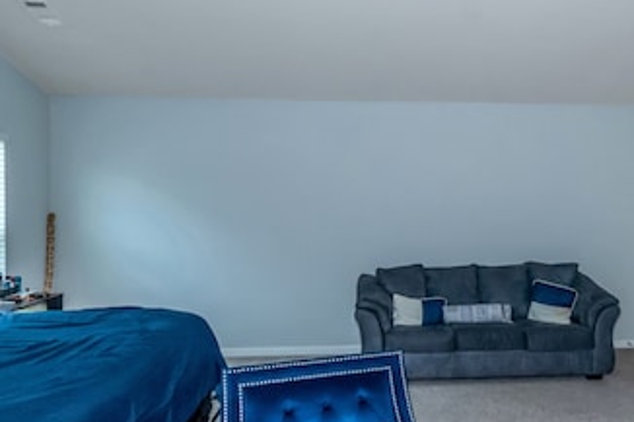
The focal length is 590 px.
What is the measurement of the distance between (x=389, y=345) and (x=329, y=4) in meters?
2.64

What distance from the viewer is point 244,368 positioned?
2.19 m

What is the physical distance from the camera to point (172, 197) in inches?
232

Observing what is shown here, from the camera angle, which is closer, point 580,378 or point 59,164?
point 580,378

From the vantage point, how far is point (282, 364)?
7.21 feet

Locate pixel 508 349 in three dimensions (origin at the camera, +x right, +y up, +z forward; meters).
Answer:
(1.57, -1.13, 4.61)

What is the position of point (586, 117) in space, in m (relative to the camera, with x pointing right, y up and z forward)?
(2.65, 0.92, 5.41)

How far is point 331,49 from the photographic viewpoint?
4.82m

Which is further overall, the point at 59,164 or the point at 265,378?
the point at 59,164

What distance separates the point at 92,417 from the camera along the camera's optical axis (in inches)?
92.3

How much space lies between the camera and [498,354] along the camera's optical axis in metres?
4.61

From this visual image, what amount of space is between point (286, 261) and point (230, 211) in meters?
0.71

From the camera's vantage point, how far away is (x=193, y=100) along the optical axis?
585 cm

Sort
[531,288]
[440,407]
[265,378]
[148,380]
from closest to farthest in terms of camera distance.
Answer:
[265,378], [148,380], [440,407], [531,288]

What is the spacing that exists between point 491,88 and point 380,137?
1.15 meters

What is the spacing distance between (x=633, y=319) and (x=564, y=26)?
305cm

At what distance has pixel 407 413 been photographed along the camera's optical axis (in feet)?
7.22

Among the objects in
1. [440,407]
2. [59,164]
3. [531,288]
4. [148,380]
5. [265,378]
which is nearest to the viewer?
[265,378]

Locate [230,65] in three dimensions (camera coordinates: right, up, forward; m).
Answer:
(-0.68, 1.23, 5.18)

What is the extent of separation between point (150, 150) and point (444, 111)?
2.78 metres

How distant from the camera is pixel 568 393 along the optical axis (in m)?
4.30

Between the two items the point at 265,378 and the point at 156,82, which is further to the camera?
the point at 156,82

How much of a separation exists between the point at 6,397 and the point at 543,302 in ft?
13.1
